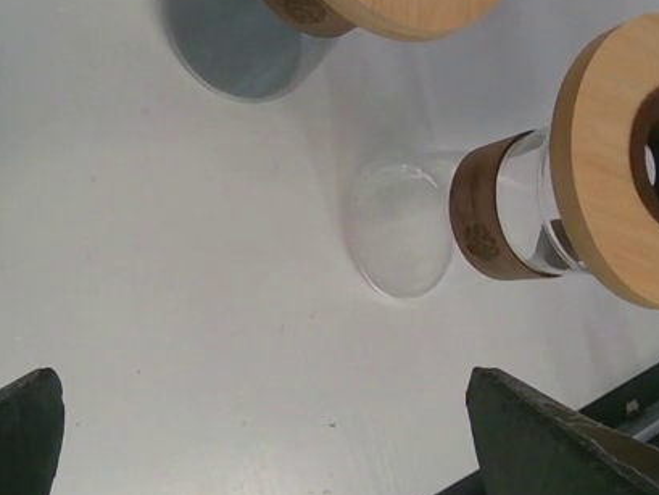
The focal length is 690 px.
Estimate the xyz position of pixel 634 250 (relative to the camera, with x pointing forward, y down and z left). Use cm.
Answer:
(28.0, 0.2, -11.8)

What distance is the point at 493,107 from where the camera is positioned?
19.33 inches

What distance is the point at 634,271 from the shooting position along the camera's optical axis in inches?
11.03

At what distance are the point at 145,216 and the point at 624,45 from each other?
0.222 m

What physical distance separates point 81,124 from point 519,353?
321 mm

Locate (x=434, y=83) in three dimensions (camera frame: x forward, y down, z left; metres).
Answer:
(0.462, -0.105, -0.066)

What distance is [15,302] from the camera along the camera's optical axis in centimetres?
30.1

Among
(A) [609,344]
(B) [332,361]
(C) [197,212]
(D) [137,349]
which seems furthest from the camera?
(A) [609,344]

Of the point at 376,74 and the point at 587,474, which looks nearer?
the point at 587,474

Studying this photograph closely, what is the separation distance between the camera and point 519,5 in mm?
517

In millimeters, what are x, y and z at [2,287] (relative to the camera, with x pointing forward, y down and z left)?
(299, 18, 147)

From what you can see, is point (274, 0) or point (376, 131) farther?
point (376, 131)

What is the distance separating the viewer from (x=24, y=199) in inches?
12.18

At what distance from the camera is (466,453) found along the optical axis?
445 millimetres

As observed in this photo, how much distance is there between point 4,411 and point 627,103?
0.838ft

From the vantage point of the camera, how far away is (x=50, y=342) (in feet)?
1.010

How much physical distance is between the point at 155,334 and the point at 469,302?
0.216 m

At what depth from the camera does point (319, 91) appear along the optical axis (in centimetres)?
41.1

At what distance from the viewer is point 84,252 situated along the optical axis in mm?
322

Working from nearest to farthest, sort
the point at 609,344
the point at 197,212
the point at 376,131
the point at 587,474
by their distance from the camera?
the point at 587,474
the point at 197,212
the point at 376,131
the point at 609,344

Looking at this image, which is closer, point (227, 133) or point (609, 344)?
point (227, 133)

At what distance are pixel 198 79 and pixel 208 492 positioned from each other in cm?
21.4

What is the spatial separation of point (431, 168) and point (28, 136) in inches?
9.70
